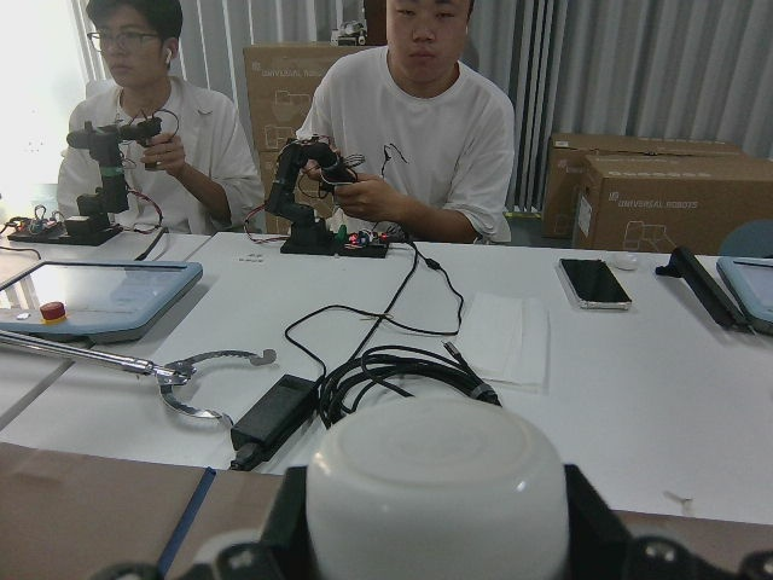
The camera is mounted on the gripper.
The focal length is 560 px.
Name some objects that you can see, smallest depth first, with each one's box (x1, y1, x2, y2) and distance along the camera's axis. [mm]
- cardboard box: [0, 443, 281, 580]; 427 mm
- black power adapter: [231, 375, 316, 471]; 576 mm
- metal grabber tool: [0, 330, 277, 423]; 682 mm
- red button: [40, 302, 66, 323]; 753 mm
- white tissue: [455, 292, 548, 392]; 779 mm
- smartphone: [559, 259, 632, 309]; 907 mm
- black plastic bar: [655, 246, 751, 332]; 920 mm
- cardboard box: [574, 156, 773, 255]; 2428 mm
- cardboard box: [542, 133, 744, 238]; 2839 mm

